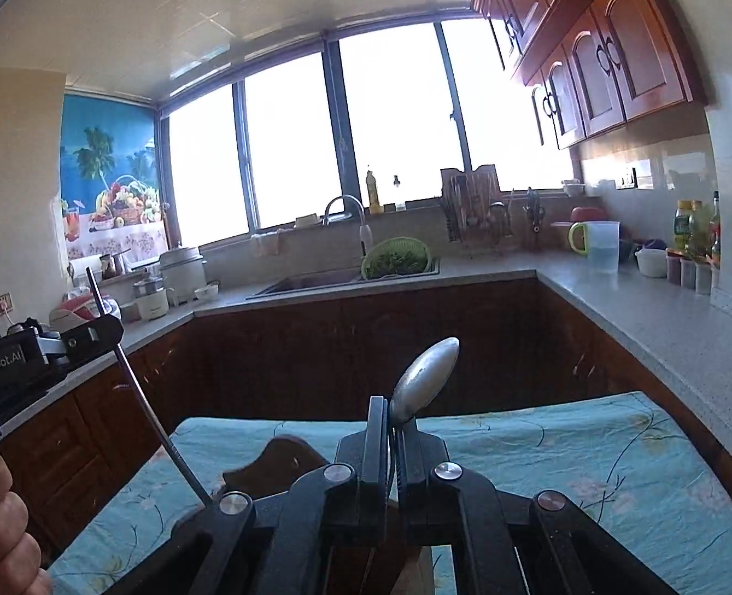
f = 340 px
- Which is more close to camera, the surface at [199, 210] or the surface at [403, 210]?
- The surface at [403, 210]
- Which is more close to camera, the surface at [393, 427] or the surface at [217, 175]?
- The surface at [393, 427]
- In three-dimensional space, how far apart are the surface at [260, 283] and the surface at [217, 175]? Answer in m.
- ~0.82 m
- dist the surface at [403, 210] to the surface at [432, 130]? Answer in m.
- ~0.53 m
